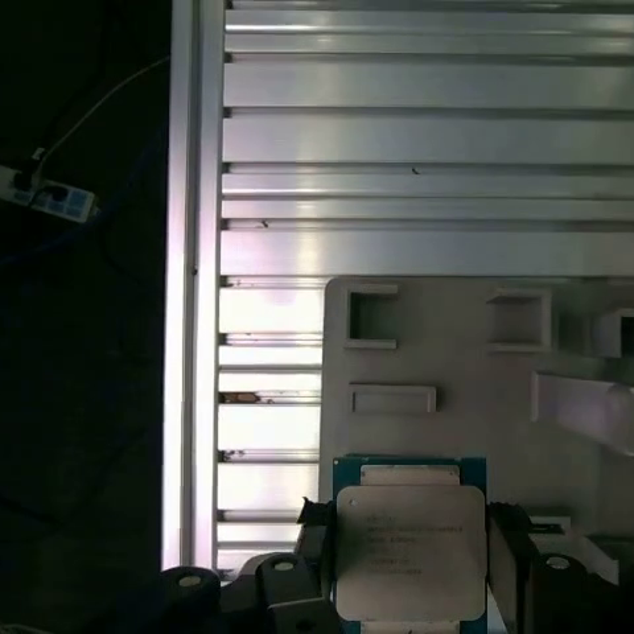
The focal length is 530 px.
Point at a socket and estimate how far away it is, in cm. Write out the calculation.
Location: (77, 205)
Endpoints: (39, 210), (48, 179)
Size in the image = √((48 − 39)² + (210 − 179)²) = 32 px
Actual size ≈ 7.1 cm
Distance = focal length × actual size / size in the image = 530 × 7.1 / 32 = 117.6 cm
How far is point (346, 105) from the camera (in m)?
0.36
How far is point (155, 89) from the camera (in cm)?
120.4
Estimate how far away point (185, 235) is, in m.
0.36
